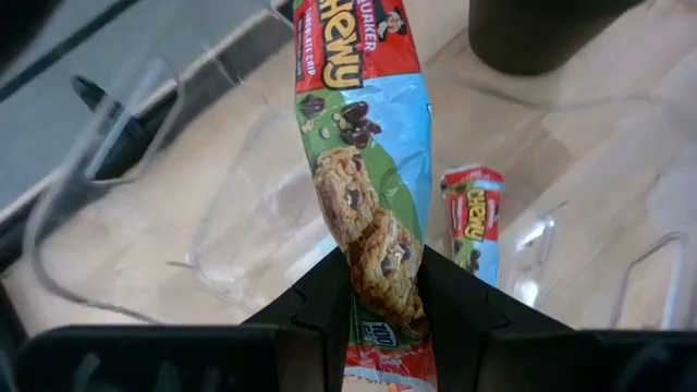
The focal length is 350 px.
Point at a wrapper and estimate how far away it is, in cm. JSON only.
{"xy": [362, 98], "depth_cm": 9.8}
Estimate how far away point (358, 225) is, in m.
0.092
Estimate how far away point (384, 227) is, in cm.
9.1
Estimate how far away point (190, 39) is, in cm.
30.7
